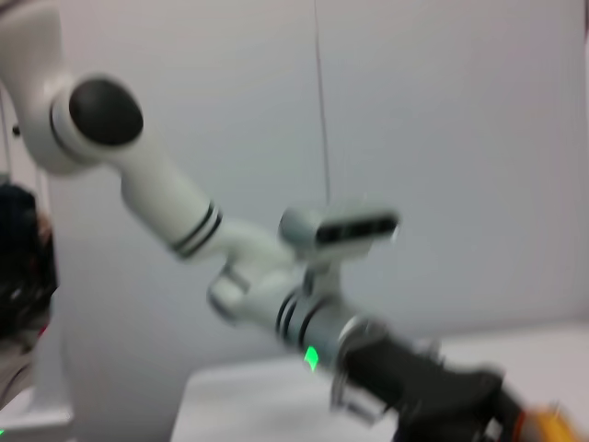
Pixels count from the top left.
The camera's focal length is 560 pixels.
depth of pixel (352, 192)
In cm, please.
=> 87.0 centimeters, roughly.
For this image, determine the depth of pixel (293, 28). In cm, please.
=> Roughly 82.5 centimeters.
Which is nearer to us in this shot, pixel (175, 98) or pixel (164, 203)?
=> Looks like pixel (164, 203).
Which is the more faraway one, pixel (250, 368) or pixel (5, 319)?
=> I think pixel (5, 319).
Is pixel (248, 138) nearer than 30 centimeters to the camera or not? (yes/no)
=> no
